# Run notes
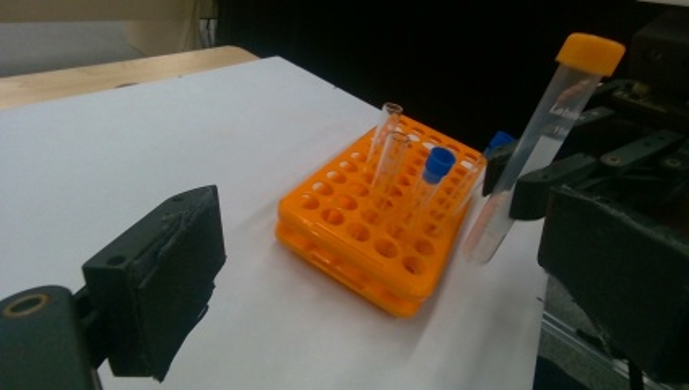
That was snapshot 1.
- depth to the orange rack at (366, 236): 26.0 centimeters
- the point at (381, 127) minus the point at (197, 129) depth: -10.2 centimeters
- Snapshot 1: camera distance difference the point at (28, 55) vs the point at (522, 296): 129.1 centimeters
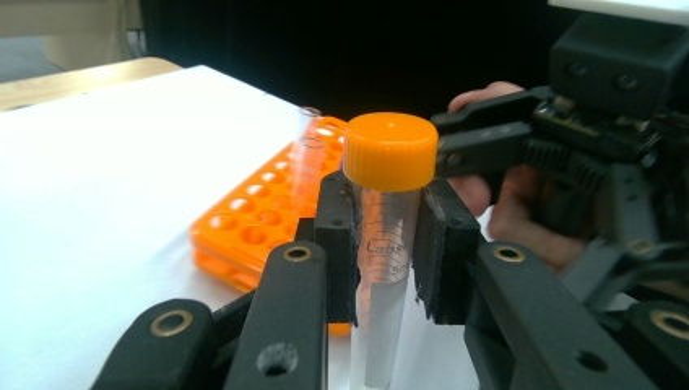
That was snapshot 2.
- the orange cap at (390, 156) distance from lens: 8.3 centimeters
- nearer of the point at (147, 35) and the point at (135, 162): the point at (135, 162)
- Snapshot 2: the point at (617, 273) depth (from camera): 10.8 centimeters
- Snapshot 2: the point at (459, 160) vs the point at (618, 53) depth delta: 3.9 centimeters
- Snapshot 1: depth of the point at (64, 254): 23.4 centimeters
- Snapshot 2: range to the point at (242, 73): 131.8 centimeters
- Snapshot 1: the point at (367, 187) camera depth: 30.1 centimeters
